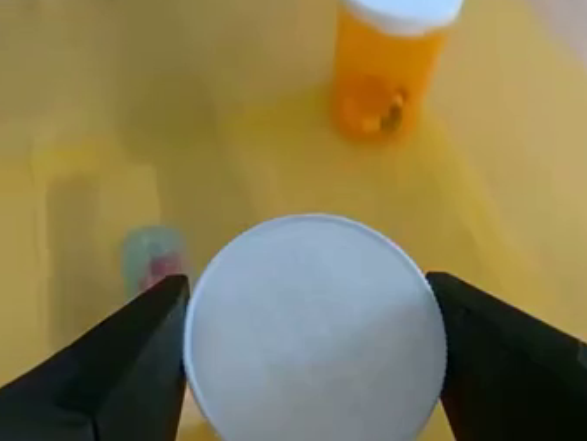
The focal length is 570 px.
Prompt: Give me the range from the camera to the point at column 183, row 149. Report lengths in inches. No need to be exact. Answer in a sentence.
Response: From the lens, the point at column 183, row 149 is about 9 in away.

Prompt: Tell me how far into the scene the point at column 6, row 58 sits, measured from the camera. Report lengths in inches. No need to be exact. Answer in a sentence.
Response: In camera coordinates, the point at column 6, row 58 has a depth of 8 in.

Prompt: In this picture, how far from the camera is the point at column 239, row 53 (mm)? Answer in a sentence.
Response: From where the picture was taken, the point at column 239, row 53 is about 243 mm away.

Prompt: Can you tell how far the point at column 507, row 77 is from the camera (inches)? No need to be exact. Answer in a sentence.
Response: Relative to the camera, the point at column 507, row 77 sits at a depth of 10 in.

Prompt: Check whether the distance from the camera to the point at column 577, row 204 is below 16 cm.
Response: No

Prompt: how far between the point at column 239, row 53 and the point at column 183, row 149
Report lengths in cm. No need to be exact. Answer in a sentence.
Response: The 3D distance between the point at column 239, row 53 and the point at column 183, row 149 comes to 5 cm.

